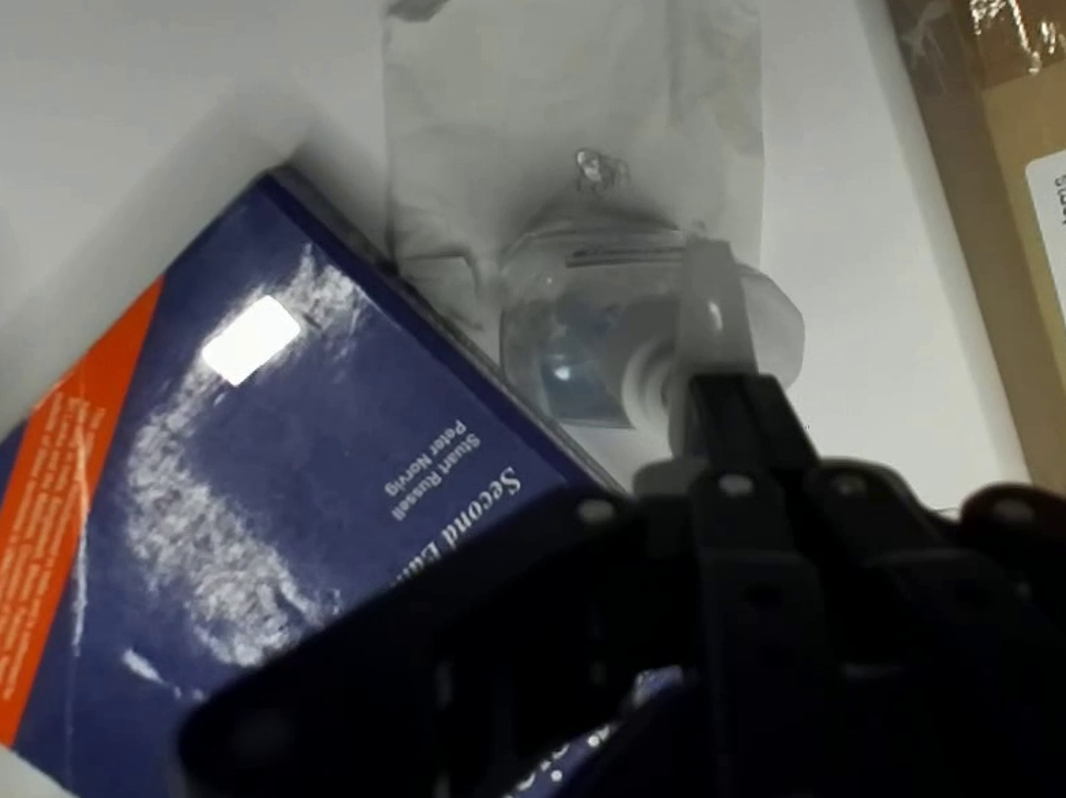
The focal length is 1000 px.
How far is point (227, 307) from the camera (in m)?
0.281
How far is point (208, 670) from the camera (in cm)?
30.0
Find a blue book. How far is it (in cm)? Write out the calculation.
Pixel: (276, 442)
Edge pixels: (15, 752), (437, 323)
Apparent size = √((437 - 15)² + (752 - 323)²) = 602 px
Real size ≈ 18.0 cm
Depth = focal length · real size / apparent size = 1000 · 18.0 / 602 = 29.9 cm
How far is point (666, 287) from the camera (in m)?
0.217
